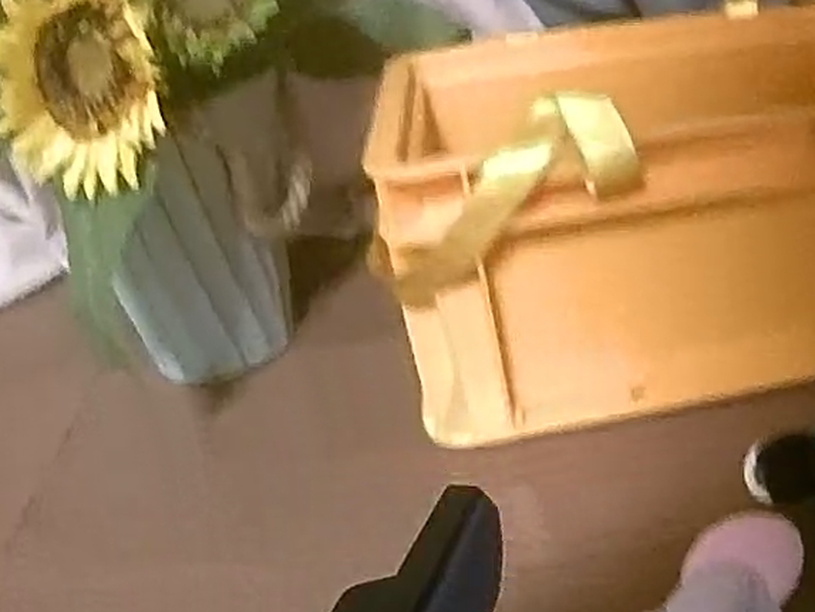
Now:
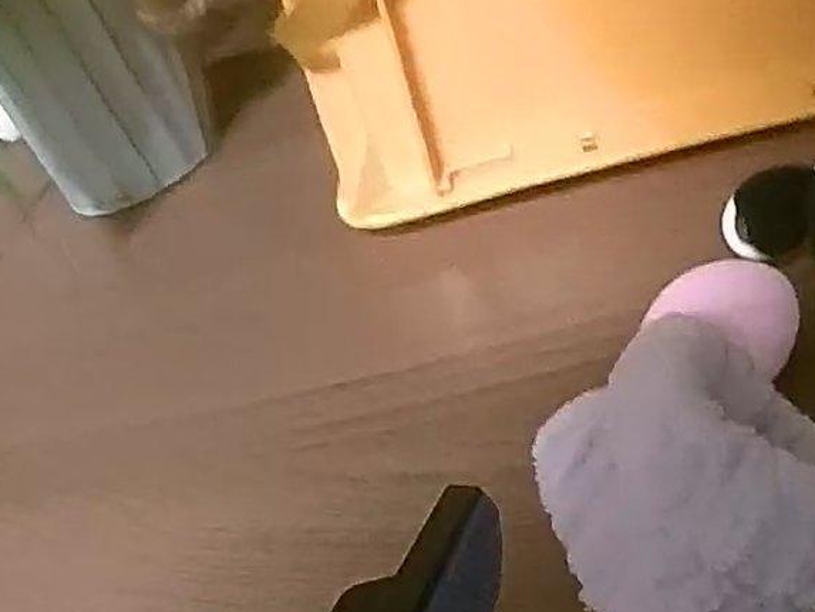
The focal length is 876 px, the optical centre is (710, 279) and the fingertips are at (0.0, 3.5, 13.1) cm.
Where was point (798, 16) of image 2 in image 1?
out of view
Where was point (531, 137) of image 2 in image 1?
[591, 383]
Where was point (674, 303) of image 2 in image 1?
[709, 552]
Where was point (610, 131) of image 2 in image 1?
[656, 382]
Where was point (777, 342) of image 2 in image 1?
[786, 578]
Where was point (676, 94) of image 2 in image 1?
[712, 354]
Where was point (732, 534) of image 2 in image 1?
out of view
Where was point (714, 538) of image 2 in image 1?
out of view
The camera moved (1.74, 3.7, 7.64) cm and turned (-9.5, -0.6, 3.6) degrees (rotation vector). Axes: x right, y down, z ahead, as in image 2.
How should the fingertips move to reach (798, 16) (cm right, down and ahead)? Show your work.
Same point in image 1: out of view, so can't triangulate
Depth by eye ≈ 32.0 cm
Right of the camera ≈ 3.3 cm
Down from the camera ≈ -10.0 cm
Offset = (right, down, depth) − fingertips = (3.3, -10.0, 32.0) − (0.0, 3.5, 13.1) = (3.3, -13.5, 18.9) cm
Between the fingers? no
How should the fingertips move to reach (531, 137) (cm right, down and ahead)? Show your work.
Same point in image 1: (591, 383)
Lens distortion: small
Without the rotation = (591, 383) rotated by (9.5, 0.6, -3.6) degrees = (603, 244)
Parallax in y = 244 − 137 = 107 px
Pixels from centre = 244 − 279 = -35 px
Depth = (focal length × move down − pixels from centre × move ahead) ÷ parallax = (876 × 3.7 − (-35) × 7.64) ÷ 107 = (3241.2 − (-267.4)) ÷ 107 = 3508.6 ÷ 107 = 32.8 cm
Right of the camera ≈ -6.9 cm
Down from the camera ≈ -5.4 cm
Offset = (right, down, depth) − fingertips = (-6.9, -5.4, 32.8) − (0.0, 3.5, 13.1) = (-6.9, -8.9, 19.7) cm
Between the fingers? no
